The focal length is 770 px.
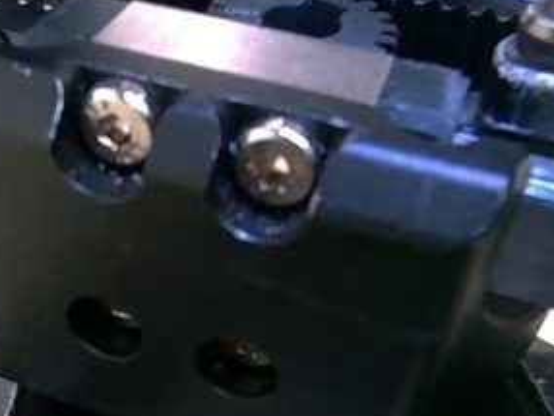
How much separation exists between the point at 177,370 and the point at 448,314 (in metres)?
0.020

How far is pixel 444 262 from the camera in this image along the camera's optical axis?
4.8 centimetres

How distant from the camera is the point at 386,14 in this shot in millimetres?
68

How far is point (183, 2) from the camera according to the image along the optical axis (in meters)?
0.076

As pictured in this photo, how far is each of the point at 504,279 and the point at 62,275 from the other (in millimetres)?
32

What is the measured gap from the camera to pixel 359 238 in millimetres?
49

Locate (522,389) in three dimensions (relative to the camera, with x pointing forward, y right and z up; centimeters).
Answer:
(7.2, 2.2, -1.7)

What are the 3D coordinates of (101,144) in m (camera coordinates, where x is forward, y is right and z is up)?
(0.052, -0.012, 0.004)

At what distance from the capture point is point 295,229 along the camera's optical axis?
5.0 cm

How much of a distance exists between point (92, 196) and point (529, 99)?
0.031 m

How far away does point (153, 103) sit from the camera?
0.167ft

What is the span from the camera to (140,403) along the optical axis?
0.058 meters

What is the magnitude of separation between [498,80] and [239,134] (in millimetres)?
20

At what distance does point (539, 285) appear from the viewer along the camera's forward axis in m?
0.057

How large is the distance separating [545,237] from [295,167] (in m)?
0.019

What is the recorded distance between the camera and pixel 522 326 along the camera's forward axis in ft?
0.213

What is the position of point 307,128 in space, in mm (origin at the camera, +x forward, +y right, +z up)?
(50, 2, 5)

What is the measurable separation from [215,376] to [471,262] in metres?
0.020
